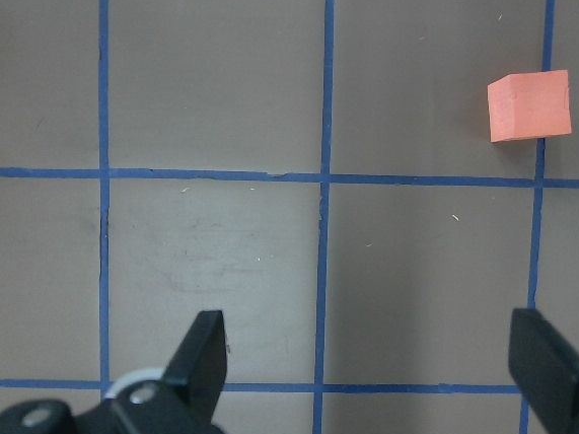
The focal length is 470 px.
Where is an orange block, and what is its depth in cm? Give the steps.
Position in the image: (528, 103)
Edge pixels: (489, 109), (568, 102)
Size in the image = √((568 - 489)² + (109 - 102)²) = 79 px
Real size ≈ 7.7 cm
Distance = focal length · real size / size in the image = 470 · 7.7 / 79 = 45.8 cm
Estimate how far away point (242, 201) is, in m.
0.515
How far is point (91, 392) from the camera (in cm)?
52.4
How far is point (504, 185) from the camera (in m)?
0.526
